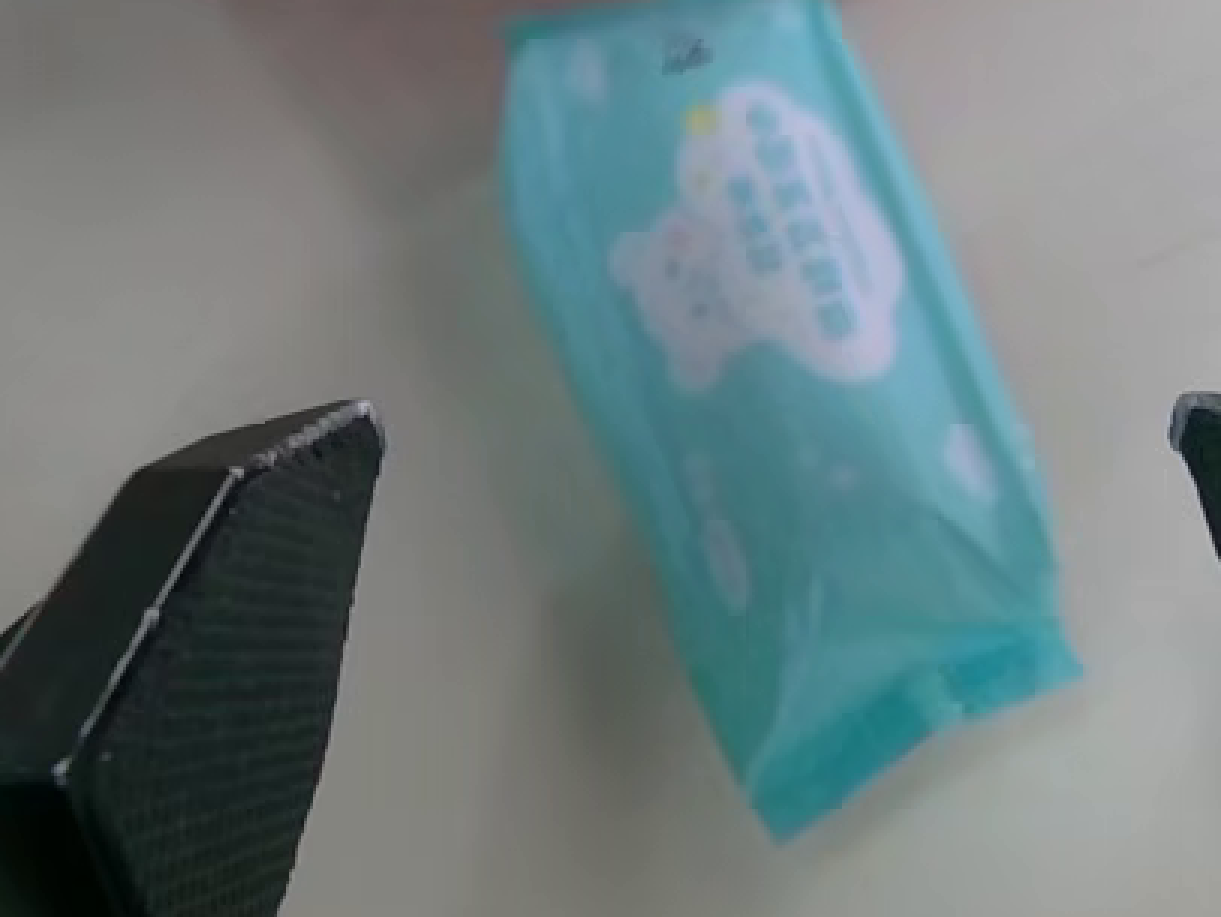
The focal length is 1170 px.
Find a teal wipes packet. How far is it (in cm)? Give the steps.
Location: (759, 317)
Edges: (632, 3), (930, 732)
Size in pixels = sqrt((930 - 632)^2 + (732 - 3)^2) = 788 px
Physical size: about 9.7 cm
Depth = focal length * physical size / size in pixels = 1170 * 9.7 / 788 = 14.4 cm
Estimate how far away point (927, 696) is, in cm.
12.9
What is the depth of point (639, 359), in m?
0.133
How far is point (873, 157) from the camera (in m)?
0.148
